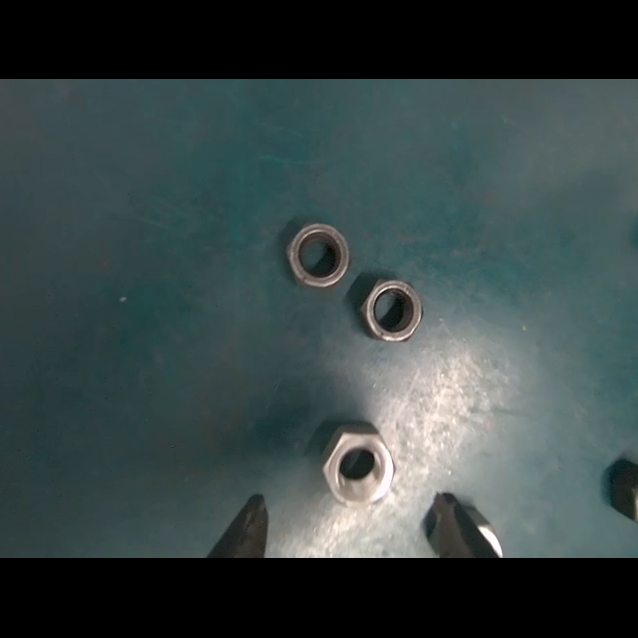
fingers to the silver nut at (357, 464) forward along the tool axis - 3 centimeters
